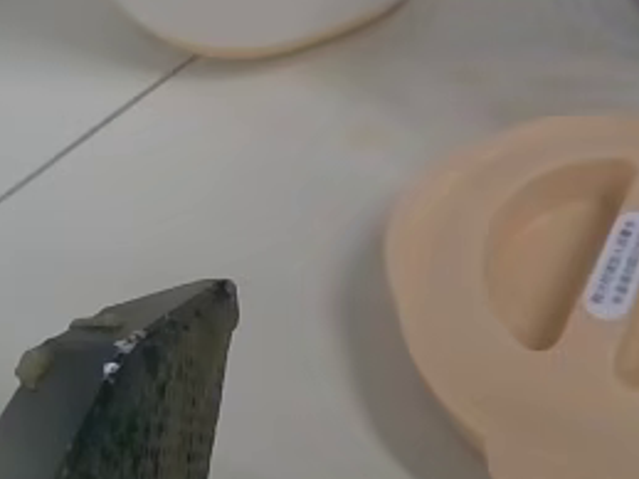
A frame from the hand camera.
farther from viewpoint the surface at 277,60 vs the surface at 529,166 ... the surface at 277,60
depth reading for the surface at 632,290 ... 0.26 meters
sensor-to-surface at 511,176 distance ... 0.29 meters
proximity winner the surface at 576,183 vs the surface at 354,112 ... the surface at 576,183
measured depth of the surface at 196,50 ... 0.36 meters
